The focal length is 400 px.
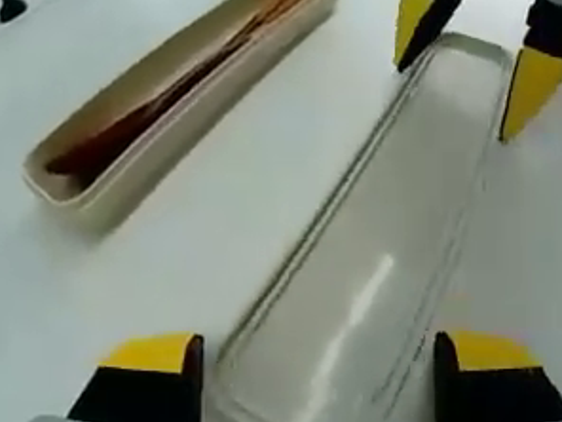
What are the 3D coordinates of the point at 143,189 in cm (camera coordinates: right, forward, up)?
(-6.3, 17.6, 0.8)

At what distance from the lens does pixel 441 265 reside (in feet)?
0.469

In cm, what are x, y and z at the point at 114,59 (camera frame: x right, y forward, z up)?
(-12.1, 25.5, 10.2)

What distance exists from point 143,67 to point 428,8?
15.6cm

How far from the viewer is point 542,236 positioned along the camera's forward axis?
0.143 m

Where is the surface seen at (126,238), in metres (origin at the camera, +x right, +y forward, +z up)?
(-0.067, 0.165, -0.013)

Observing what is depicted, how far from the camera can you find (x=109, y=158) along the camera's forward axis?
176mm

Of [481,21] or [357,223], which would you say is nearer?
[357,223]

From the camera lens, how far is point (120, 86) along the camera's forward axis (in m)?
0.194

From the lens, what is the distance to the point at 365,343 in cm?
13.0

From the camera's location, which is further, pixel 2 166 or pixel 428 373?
pixel 2 166

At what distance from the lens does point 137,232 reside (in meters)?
0.165

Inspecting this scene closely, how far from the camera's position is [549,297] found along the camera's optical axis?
127mm

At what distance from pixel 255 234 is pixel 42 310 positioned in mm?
100

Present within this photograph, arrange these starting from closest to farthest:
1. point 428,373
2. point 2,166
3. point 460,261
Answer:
point 428,373 < point 460,261 < point 2,166

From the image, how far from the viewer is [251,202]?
0.169m

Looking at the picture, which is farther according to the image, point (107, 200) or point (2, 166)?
point (2, 166)

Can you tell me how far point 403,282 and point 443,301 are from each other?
16 mm

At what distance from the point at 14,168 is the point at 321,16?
224 mm

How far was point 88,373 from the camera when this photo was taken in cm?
13.1

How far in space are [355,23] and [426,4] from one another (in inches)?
3.22

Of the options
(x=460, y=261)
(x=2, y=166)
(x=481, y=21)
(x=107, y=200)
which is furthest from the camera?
(x=481, y=21)

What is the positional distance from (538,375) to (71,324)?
0.159 meters
